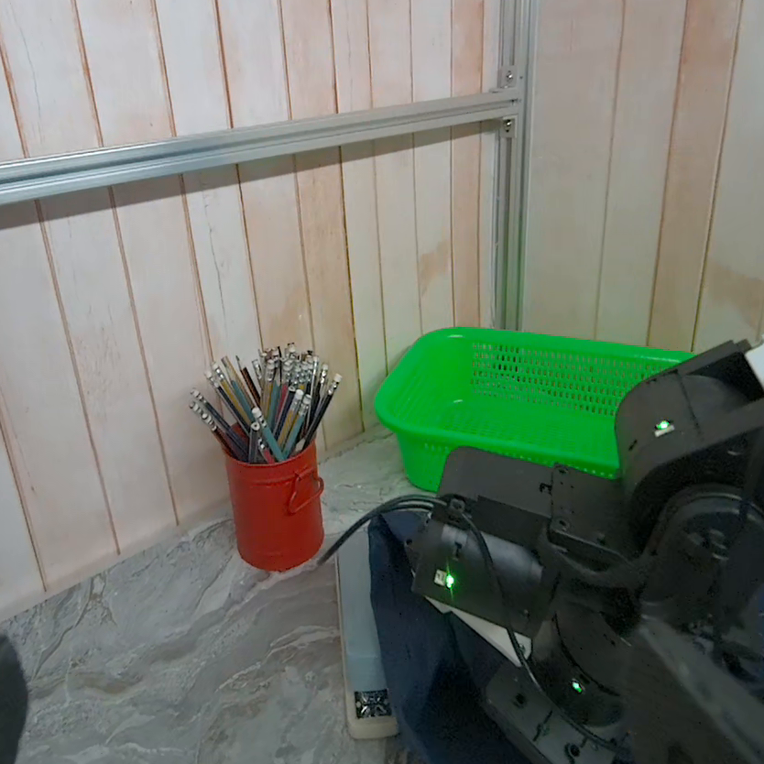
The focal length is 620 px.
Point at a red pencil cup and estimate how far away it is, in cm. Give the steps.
Position in the image: (277, 492)
Endpoints: (233, 516), (320, 504)
Size in pixels = sqrt((320 - 233)^2 + (516 - 504)^2) = 88 px
Physical size ≈ 8.1 cm
Depth = focal length * physical size / size in pixels = 620 * 8.1 / 88 = 57.1 cm
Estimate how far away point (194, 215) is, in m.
0.64
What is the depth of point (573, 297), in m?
0.86
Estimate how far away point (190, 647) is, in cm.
52.7
